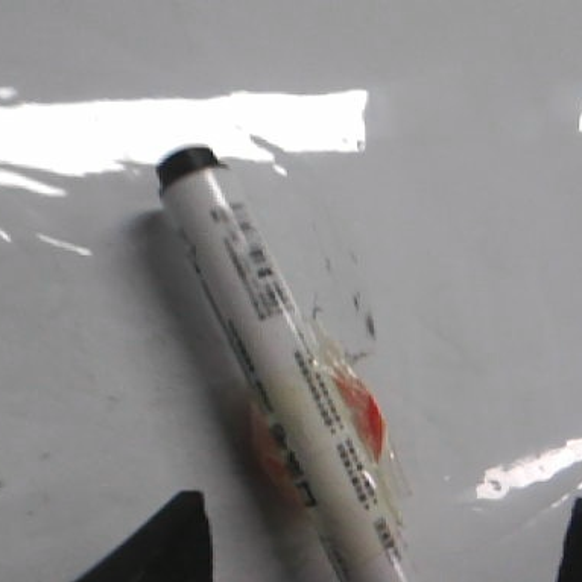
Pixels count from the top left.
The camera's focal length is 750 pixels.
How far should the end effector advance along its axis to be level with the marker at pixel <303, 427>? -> About 40 millimetres
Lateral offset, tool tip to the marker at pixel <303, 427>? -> Left 17 millimetres
